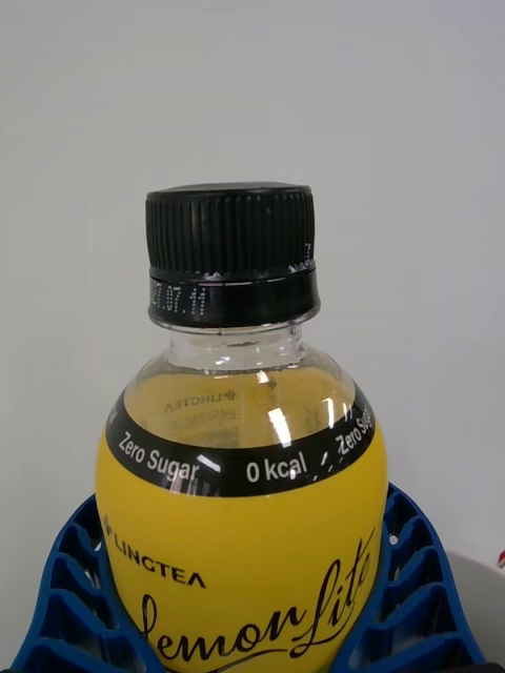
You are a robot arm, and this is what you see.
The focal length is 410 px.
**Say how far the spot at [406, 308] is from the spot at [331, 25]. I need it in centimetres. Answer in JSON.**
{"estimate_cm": 23.6}

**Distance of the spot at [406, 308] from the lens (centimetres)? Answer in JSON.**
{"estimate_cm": 38.7}

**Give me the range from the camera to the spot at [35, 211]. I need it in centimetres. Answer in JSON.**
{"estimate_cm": 24.5}

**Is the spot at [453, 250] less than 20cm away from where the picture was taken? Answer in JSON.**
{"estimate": false}

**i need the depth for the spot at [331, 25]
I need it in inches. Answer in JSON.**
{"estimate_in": 11.8}

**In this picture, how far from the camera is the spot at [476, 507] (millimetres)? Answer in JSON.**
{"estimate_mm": 545}

